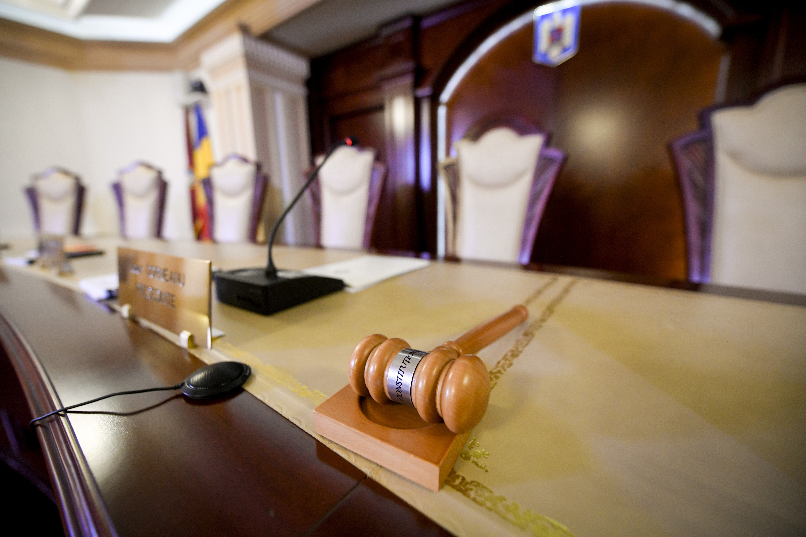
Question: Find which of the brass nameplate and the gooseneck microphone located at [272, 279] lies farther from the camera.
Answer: gooseneck microphone

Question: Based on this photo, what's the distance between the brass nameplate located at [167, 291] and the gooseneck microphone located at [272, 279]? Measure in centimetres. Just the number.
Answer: 17.6

